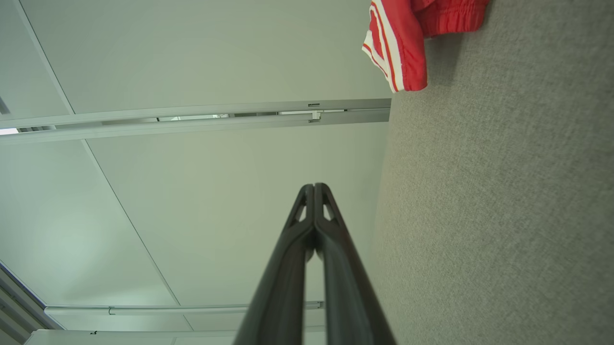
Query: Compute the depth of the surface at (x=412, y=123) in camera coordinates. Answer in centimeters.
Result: 26.3 cm.
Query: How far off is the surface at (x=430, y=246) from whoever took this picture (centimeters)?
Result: 24.2 cm.
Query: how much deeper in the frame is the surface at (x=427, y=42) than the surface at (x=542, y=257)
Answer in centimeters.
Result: 9.1 cm.
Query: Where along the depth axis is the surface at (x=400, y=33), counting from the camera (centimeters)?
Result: 18.1 cm.
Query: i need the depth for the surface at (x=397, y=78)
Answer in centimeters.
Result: 21.0 cm.
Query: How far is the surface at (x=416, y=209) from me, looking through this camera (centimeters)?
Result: 26.9 cm.
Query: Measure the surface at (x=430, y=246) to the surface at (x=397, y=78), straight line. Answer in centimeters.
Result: 16.9 cm.
